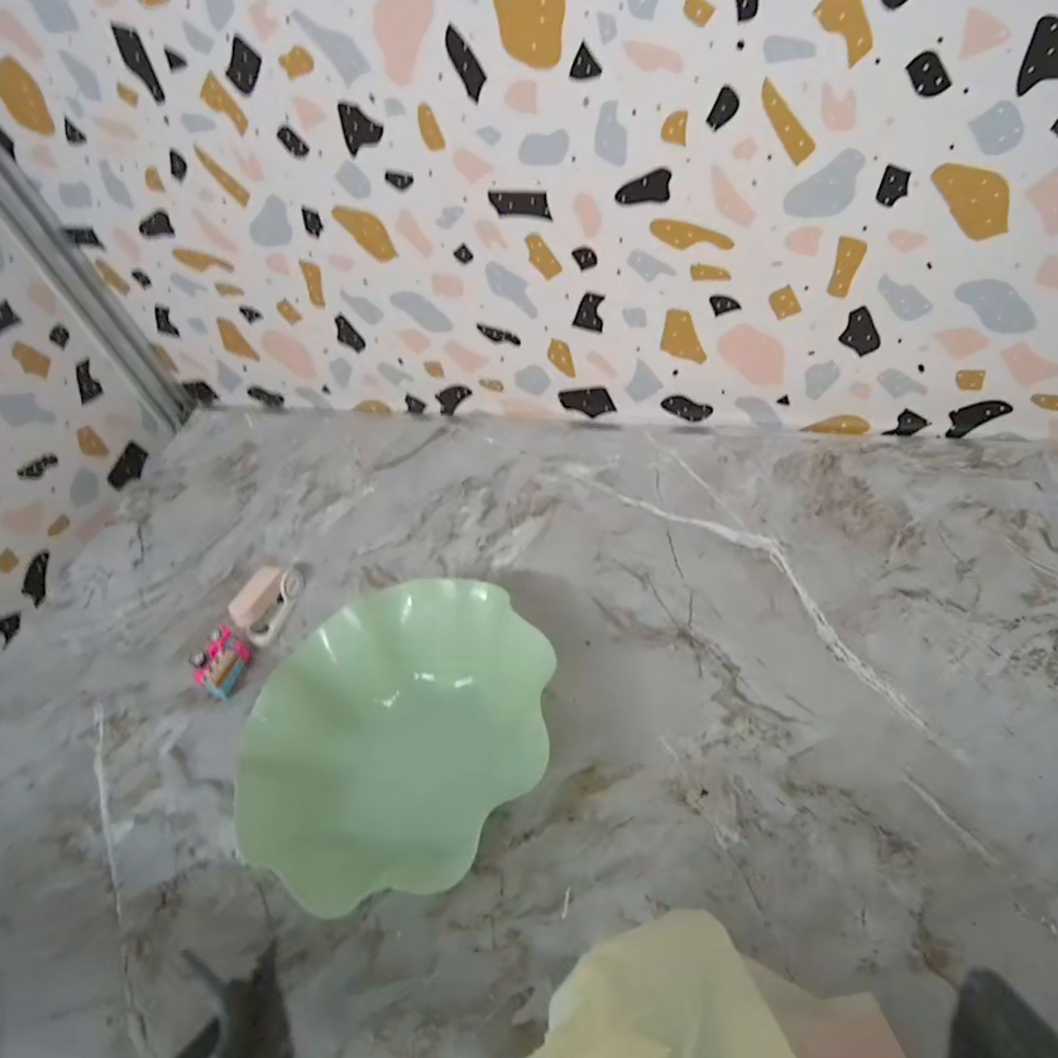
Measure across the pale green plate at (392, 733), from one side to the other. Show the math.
Physical span: about 18.8 cm
Edges: (290, 654), (486, 817)
Span in pixels = sqrt((486 - 290)^2 + (817 - 654)^2) = 255 px
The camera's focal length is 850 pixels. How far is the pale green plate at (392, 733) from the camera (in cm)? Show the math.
Distance = focal length * physical span / span in pixels = 850 * 18.8 / 255 = 62.7 cm
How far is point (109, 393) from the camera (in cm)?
95.3
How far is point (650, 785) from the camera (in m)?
0.57
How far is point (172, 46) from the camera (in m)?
0.68
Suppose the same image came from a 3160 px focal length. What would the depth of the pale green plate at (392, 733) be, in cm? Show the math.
Distance = focal length * physical span / span in pixels = 3160 * 18.8 / 255 = 233.0 cm
